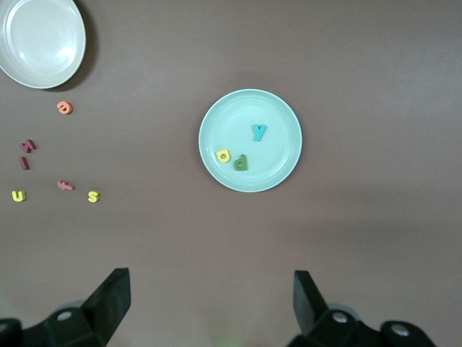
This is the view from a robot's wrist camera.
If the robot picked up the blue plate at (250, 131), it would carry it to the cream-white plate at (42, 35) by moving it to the left in the frame.
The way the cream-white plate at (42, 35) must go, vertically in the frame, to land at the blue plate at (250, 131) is down.
